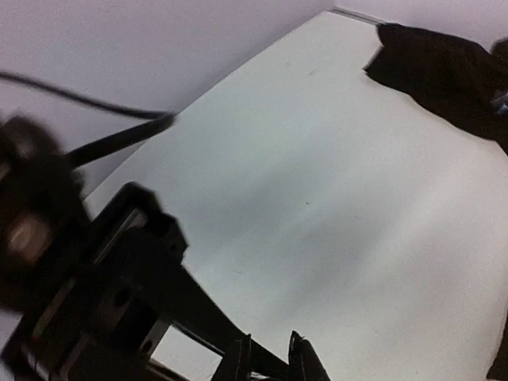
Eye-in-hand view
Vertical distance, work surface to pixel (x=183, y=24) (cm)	13.9
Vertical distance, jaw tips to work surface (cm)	22.3
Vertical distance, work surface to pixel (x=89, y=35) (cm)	22.8
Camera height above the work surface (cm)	32.5
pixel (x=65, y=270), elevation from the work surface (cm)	25.9
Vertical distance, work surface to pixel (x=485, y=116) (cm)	2.2
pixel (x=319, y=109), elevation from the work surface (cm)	0.0
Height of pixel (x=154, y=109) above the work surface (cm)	3.1
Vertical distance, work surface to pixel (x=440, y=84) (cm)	2.6
